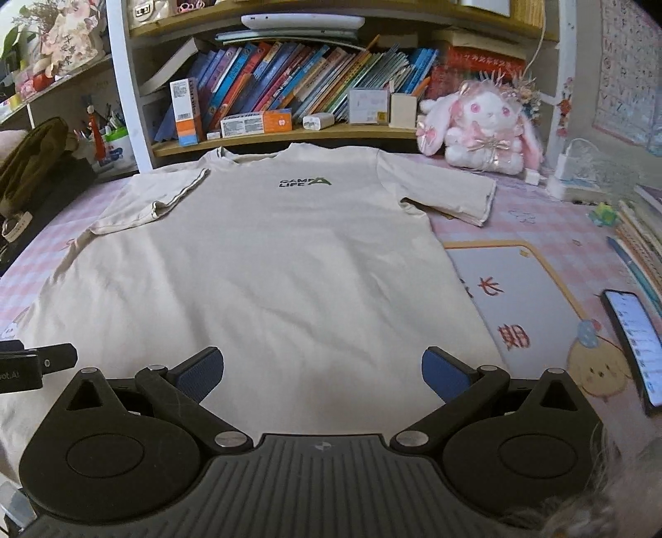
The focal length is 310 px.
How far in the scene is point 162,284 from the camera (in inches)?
11.15

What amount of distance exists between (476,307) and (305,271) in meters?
0.161

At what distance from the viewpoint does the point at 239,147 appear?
583mm

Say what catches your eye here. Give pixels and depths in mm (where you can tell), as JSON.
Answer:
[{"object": "small dark chest logo", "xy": [304, 182], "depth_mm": 443}, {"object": "bookshelf", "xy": [290, 87], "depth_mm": 549}, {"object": "beige T-shirt", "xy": [269, 265], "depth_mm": 299}, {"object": "pink plush rabbit", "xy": [484, 124], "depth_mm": 438}, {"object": "phone", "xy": [637, 339]}]

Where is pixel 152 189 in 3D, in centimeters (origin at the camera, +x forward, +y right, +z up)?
(47.0, -29.7, 15.0)

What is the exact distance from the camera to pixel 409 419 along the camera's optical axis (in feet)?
0.564

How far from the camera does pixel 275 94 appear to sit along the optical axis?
0.556m

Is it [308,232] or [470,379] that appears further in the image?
[308,232]

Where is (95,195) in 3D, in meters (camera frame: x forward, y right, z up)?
(0.516, -0.485, 0.170)

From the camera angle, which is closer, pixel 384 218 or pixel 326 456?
pixel 326 456

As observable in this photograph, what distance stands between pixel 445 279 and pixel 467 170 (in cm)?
33.3

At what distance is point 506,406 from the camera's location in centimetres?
7.3

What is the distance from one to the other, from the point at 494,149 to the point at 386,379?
1.521 feet

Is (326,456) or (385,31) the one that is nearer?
(326,456)

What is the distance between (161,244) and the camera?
1.106 feet

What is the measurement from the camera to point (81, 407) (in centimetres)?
6.0

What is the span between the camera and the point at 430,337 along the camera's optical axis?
22.2 centimetres

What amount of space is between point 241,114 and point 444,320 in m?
0.572
